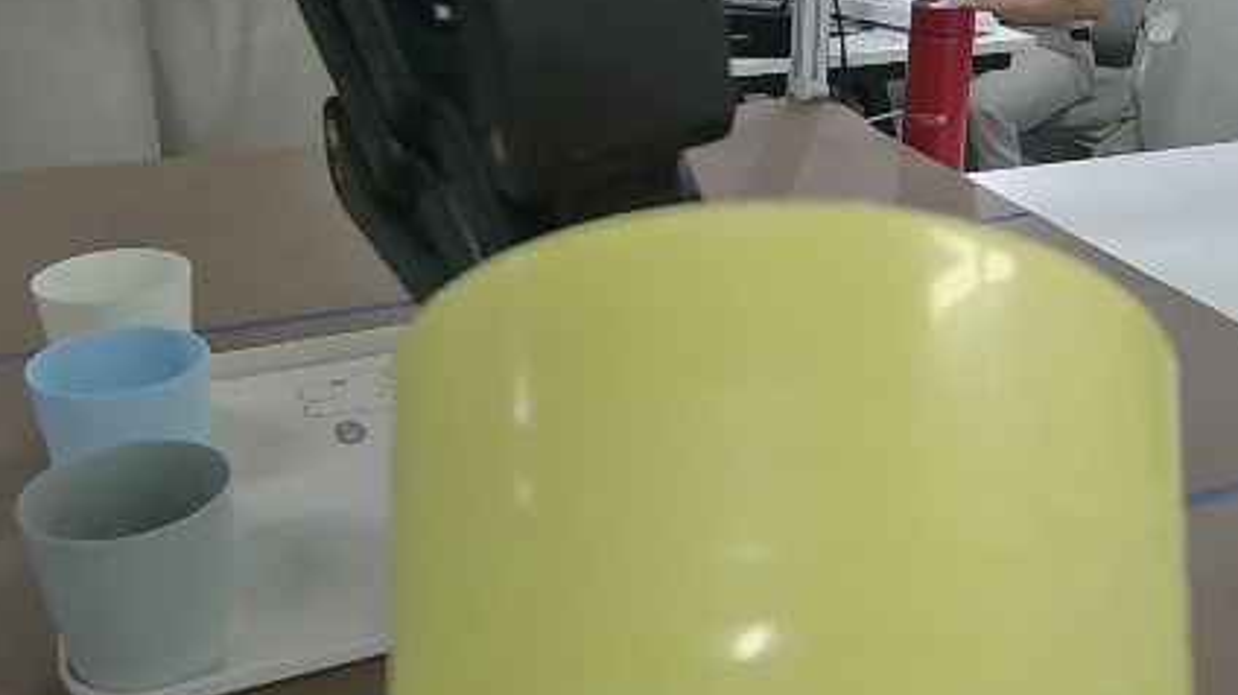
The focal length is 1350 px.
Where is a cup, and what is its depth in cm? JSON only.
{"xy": [786, 582], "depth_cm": 10.4}
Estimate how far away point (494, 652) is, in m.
0.11
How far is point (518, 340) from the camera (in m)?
0.11
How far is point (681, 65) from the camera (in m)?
0.17
